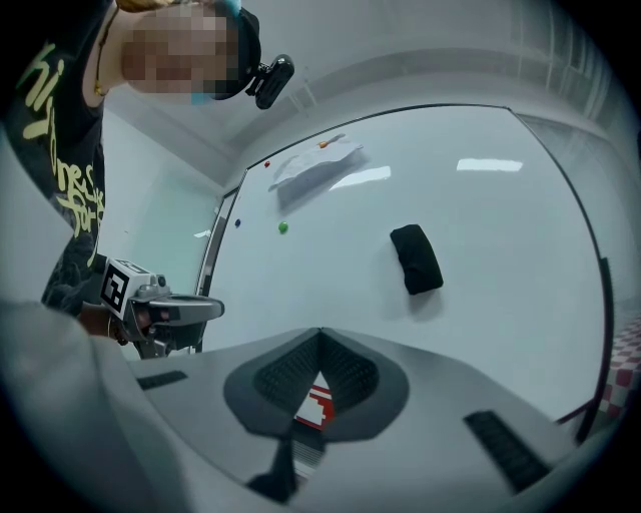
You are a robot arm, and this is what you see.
Point 354,178 or point 451,307: which one is farther away from the camera?
Point 354,178 lies farther out.
How far does point 410,335 lie from the point of view of this shot? A rough figure will do.
I'd estimate 21 cm.
Is point 262,135 more in the foreground than point 393,238? Write 1 for yes and 0 for no.
0
Could you estimate how far point 401,338 is from the camera? A rough figure will do.
That's 22 cm.
Find the distance between point 226,173 and the camera. A rough figure will do.
The camera is 195 cm from point 226,173.
